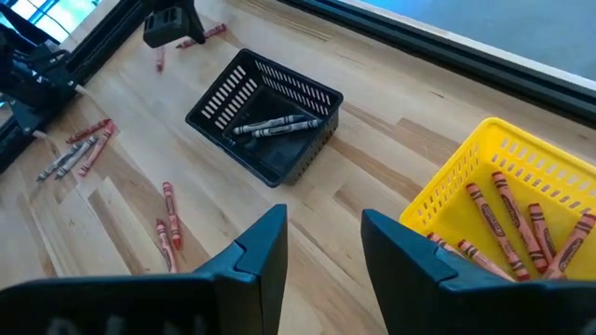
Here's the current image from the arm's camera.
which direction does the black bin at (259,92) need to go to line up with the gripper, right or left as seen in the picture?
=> right
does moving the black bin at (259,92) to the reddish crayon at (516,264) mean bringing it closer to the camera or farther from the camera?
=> closer
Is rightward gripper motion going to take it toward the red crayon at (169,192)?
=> no
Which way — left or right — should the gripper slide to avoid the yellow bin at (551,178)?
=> left
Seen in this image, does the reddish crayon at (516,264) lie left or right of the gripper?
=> right
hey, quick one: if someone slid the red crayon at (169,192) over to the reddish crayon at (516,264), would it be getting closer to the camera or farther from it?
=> closer
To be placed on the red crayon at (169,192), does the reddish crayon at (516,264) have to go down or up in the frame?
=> up
